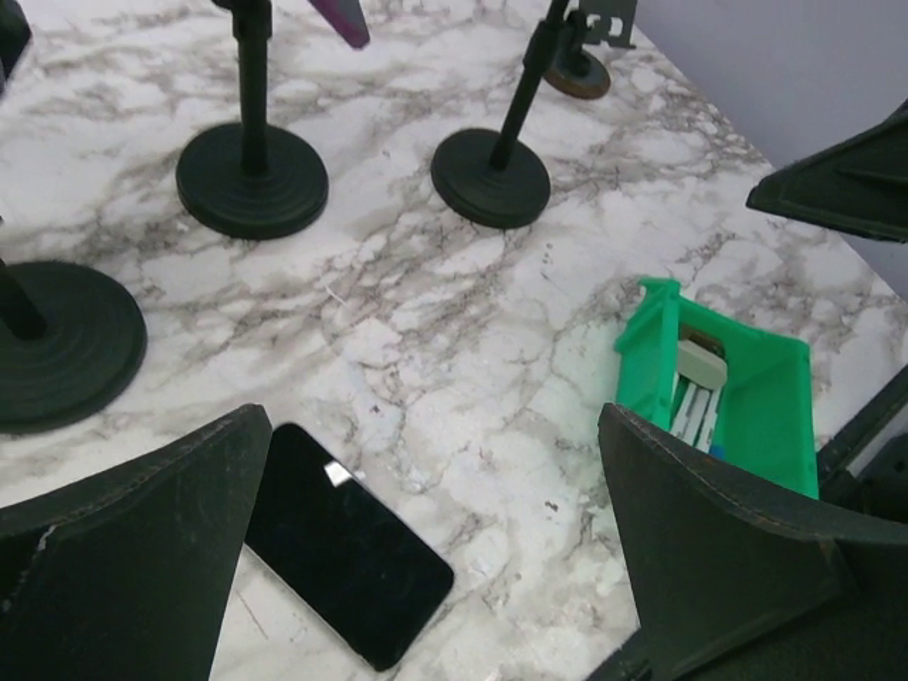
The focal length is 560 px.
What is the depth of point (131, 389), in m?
0.338
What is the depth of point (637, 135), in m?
0.620
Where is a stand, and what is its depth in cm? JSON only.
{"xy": [250, 180], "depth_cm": 41.7}
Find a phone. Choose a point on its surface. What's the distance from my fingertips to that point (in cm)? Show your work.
Where the fingertips would meet: pixel (433, 418), depth ≈ 14.9 cm
Phone: pixel (371, 578), depth ≈ 31.9 cm
Forward = object depth - fingertip depth = 31.9 - 14.9 = 17.0 cm
Right of the fingertips ≈ -4.4 cm
Down from the fingertips ≈ 11.4 cm
Total distance = √(forward² + right² + down²) = √(17.0² + (-4.4)² + 11.4²) = 20.9 cm
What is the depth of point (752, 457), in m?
0.408
